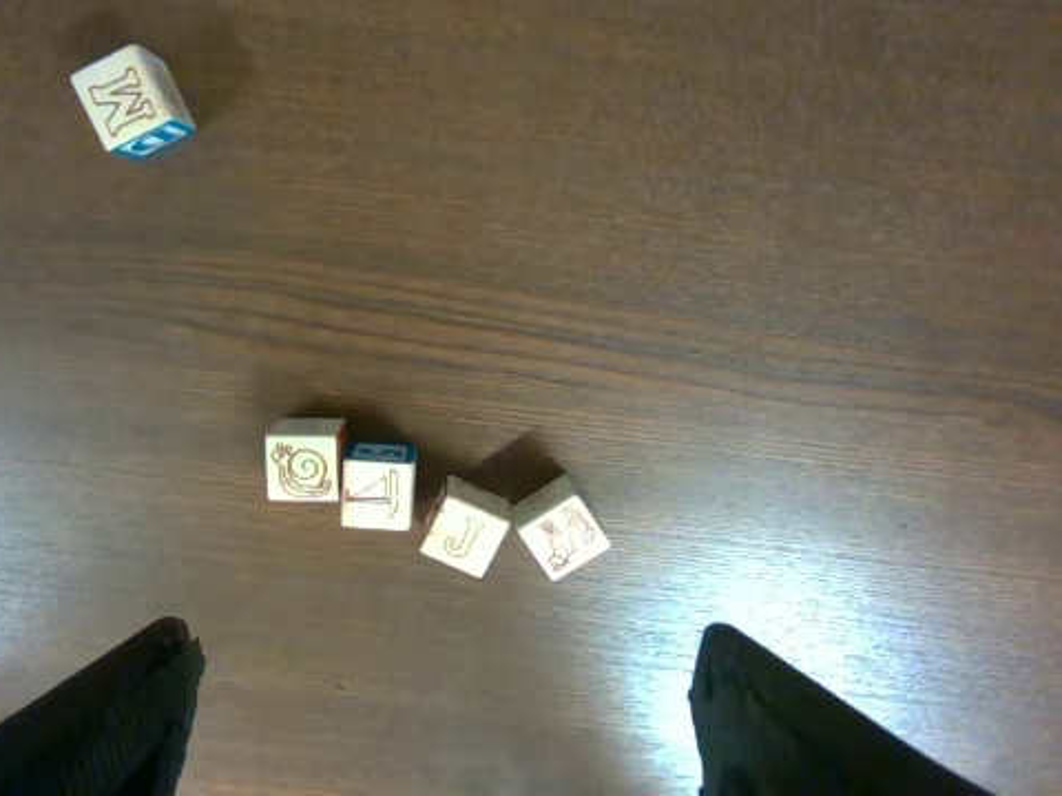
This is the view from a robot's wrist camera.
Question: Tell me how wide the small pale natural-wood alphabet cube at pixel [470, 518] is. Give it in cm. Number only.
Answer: 3.3

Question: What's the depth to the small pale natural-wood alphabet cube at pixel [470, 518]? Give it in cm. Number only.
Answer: 30.7

